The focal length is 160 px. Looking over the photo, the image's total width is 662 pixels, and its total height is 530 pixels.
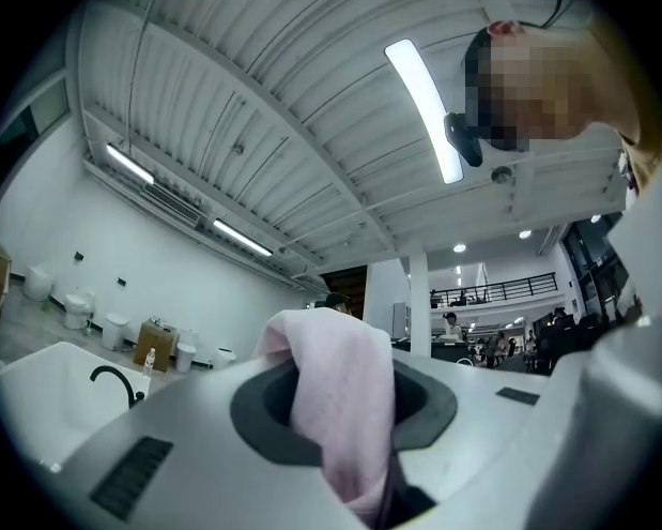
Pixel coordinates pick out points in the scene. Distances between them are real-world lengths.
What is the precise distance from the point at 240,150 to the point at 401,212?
7.030ft

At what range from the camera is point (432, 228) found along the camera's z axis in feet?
7.06

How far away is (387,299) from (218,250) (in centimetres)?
371.9

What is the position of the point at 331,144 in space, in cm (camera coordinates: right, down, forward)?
(-1.1, -120.1, 139.4)

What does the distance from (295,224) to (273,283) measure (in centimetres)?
224.3

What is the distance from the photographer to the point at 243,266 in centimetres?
371.3

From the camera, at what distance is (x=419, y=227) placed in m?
2.19

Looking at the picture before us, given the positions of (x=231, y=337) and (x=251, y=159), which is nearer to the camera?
(x=251, y=159)

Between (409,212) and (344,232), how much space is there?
3.470ft

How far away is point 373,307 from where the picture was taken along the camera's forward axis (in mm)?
2644

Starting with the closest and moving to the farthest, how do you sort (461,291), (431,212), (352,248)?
(431,212), (352,248), (461,291)

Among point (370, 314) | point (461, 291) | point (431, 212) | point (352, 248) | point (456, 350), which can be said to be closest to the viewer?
point (456, 350)

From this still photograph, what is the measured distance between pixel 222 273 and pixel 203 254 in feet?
1.98

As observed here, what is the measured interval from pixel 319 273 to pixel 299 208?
1752 millimetres

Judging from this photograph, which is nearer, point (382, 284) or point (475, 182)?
point (475, 182)

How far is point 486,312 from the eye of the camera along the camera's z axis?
16.011ft

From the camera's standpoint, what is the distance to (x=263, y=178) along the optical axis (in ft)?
6.17

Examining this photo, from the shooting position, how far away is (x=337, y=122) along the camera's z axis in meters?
1.19

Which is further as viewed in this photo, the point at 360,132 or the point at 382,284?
the point at 382,284

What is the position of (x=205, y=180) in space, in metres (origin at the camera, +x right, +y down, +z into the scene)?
(-1.884, -1.266, 1.947)

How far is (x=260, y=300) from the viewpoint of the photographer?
3.90 meters

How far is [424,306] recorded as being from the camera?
1846 mm

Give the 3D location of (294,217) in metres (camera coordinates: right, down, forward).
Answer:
(-0.581, -0.750, 2.501)
